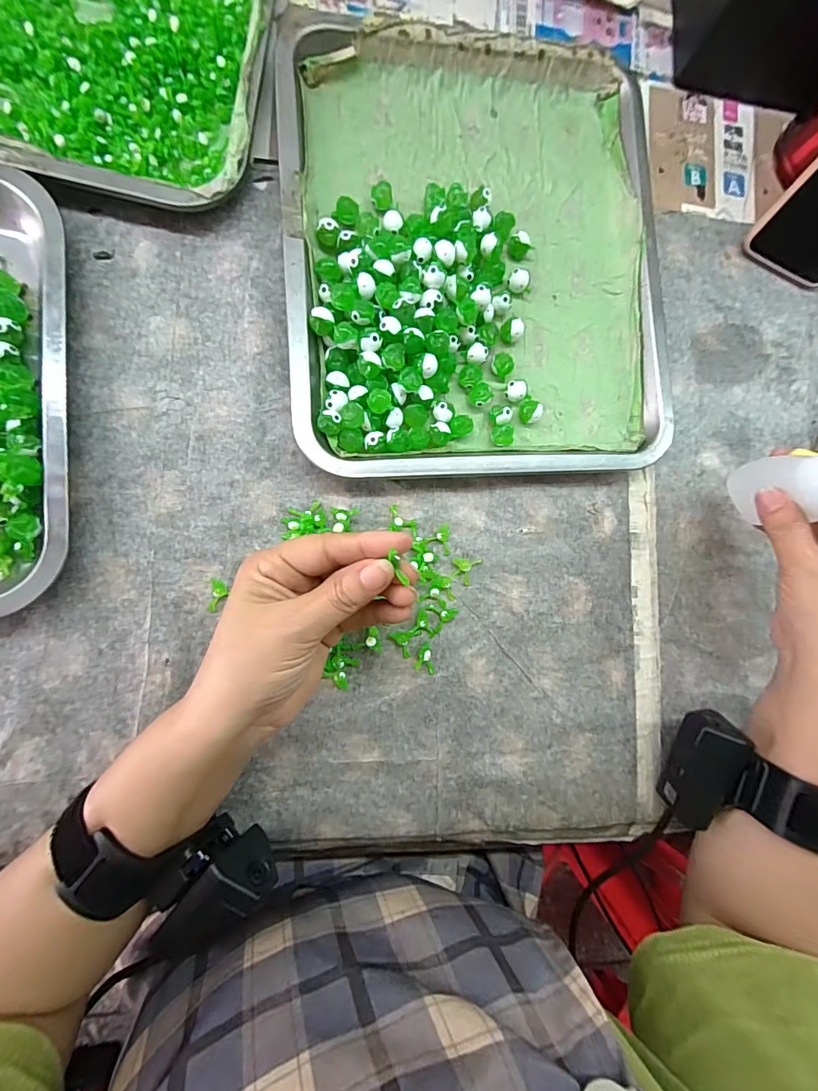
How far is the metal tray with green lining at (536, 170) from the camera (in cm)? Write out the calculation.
Endpoints: (468, 28), (468, 477)
Real span ≈ 30.9 cm
Apparent span = 477 - 28 = 449 px
Focal length ≈ 420 px
Depth = focal length · real span / apparent span = 420 · 30.9 / 449 = 28.9 cm
